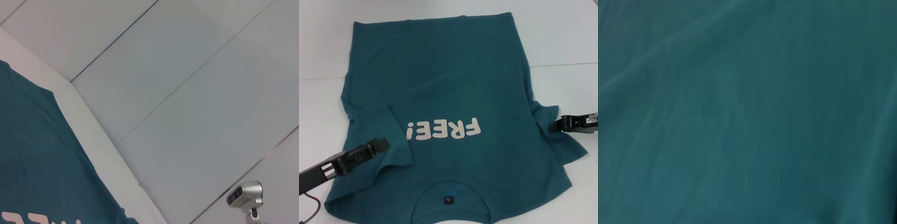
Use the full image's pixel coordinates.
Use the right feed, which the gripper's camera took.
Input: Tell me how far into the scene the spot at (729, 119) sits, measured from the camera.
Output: I'd say 34.7 cm.
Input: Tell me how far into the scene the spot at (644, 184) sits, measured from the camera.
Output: I'd say 36.1 cm.
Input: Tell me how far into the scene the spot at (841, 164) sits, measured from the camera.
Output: I'd say 27.7 cm.
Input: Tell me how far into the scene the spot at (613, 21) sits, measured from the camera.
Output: I'd say 50.1 cm.
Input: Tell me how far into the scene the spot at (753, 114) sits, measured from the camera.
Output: I'd say 33.6 cm.
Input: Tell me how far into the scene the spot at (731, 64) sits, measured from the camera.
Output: I'd say 37.5 cm.
